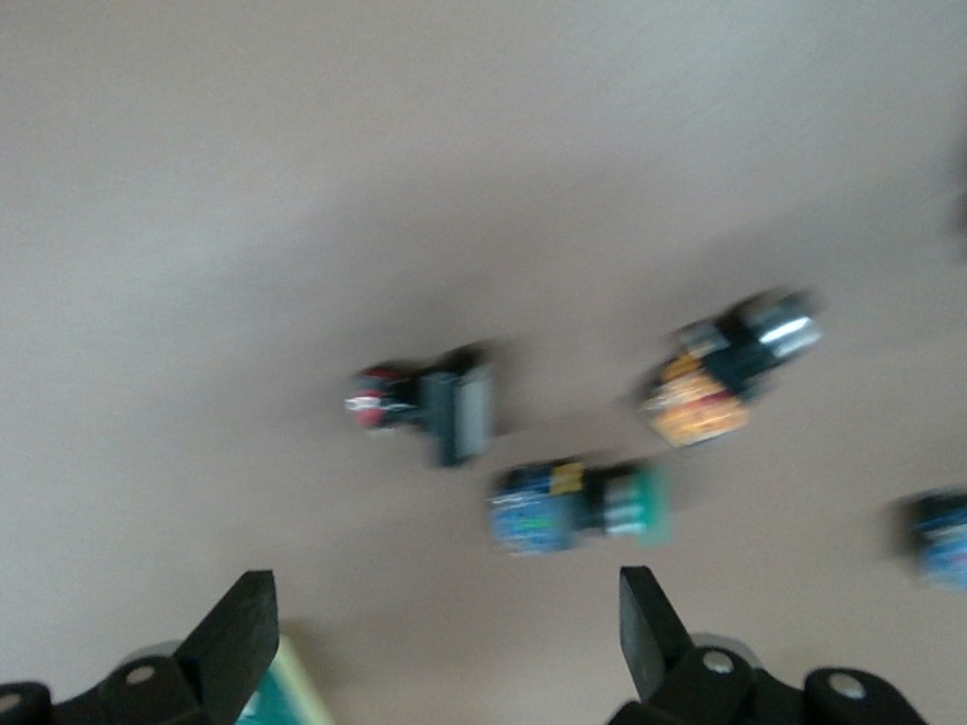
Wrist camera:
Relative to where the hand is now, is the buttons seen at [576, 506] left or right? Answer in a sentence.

From the hand's current position, the buttons seen at [576, 506] is to the right.

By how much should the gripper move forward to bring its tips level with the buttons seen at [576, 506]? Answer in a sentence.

Measured along the approach axis, the fingertips are short of the buttons seen at [576, 506] by 109 millimeters.

